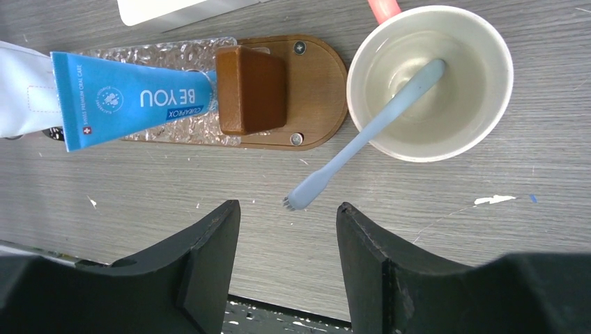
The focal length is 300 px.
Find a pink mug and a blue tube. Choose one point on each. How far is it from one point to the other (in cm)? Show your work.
Pink mug: at (481, 90), depth ~ 17.1 cm
Blue tube: at (122, 97), depth ~ 16.0 cm
Gap in the image plane ~ 19.9 cm
Depth gap = 17.1 - 16.0 = 1.1 cm
Distance = sqrt(gap in the image plane**2 + depth gap**2) = sqrt(19.9**2 + 1.1**2) = 19.9 cm
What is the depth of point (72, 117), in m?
0.143
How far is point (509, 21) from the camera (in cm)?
22.1
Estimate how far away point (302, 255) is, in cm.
33.0
